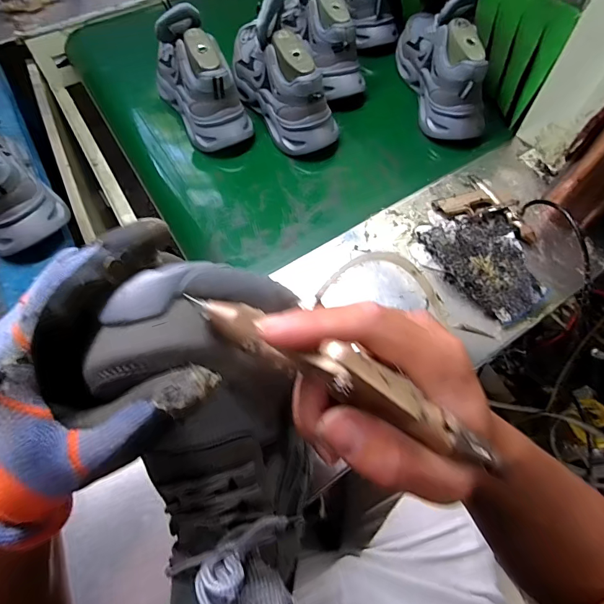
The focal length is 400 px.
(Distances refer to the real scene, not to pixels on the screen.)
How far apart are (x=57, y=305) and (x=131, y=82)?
777 mm

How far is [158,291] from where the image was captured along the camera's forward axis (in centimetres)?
16.9

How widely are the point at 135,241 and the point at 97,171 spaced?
75.8 centimetres

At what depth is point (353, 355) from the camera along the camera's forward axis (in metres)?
0.142

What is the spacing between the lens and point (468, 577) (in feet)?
1.559

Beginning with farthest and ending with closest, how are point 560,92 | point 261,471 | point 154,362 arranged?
1. point 560,92
2. point 261,471
3. point 154,362

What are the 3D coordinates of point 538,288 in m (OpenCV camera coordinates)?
(0.291, -0.021, 0.498)

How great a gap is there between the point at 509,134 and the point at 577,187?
0.220 meters

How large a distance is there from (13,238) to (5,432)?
1.533 feet

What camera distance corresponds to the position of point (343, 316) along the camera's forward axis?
0.512 feet

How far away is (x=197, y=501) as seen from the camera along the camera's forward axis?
0.219 meters

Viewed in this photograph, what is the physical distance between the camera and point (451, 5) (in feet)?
1.910

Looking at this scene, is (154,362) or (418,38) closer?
(154,362)

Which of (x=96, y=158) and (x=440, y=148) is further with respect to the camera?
(x=96, y=158)

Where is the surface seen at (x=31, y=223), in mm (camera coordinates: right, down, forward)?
(-374, -111, 537)

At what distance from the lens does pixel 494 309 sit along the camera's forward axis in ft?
1.623

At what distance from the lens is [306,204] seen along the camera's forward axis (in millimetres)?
607

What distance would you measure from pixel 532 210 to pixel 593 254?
9.7cm

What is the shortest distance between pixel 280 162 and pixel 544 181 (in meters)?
0.417

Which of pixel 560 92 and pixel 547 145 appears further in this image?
pixel 547 145

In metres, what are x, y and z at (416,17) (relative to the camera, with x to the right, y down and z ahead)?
(0.226, -0.562, 0.713)

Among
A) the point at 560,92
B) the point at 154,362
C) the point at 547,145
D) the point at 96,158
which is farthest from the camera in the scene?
the point at 96,158

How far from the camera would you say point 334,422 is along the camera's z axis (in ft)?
0.517
